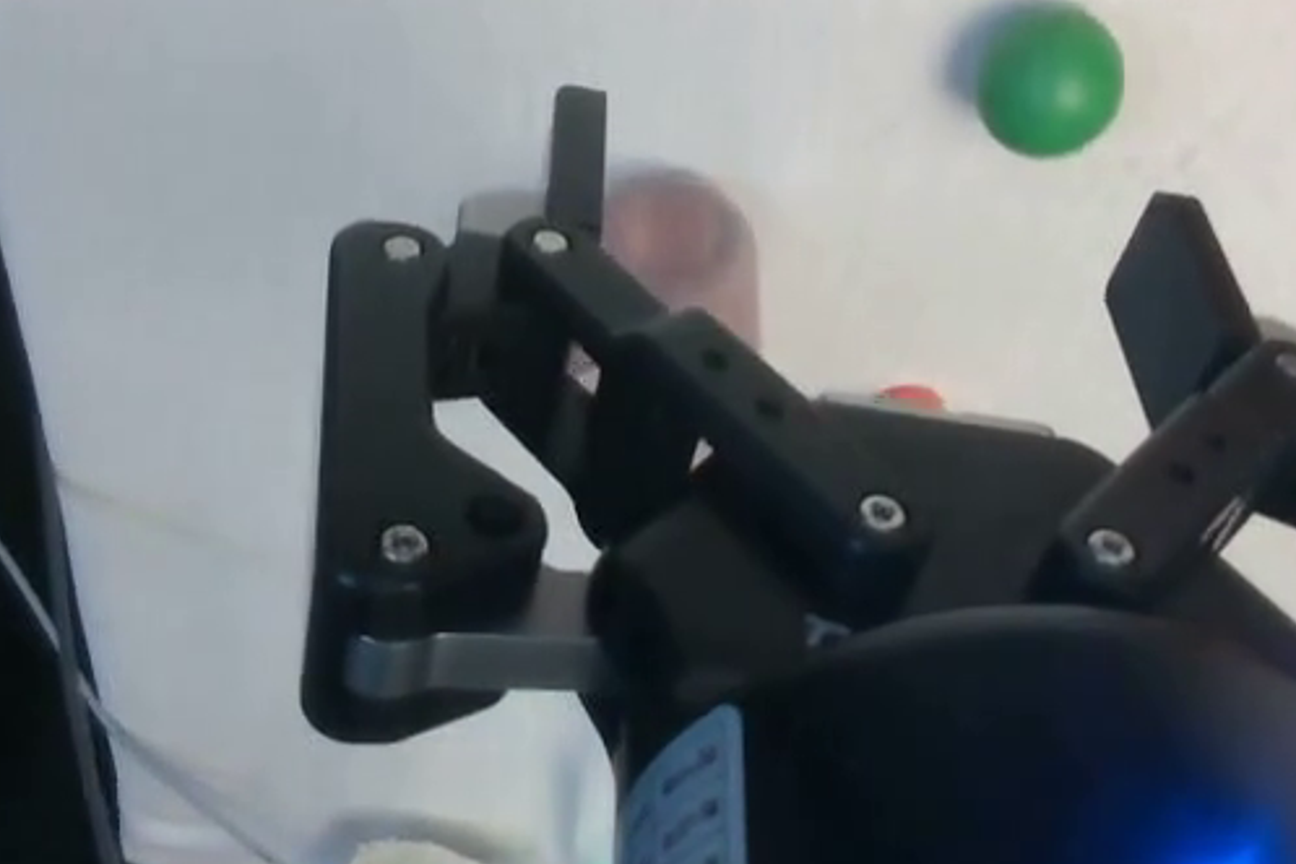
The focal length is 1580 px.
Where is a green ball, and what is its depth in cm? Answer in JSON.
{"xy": [1050, 76], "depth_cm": 45.8}
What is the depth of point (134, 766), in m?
0.83
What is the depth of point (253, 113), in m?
0.53
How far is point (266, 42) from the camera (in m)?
0.51
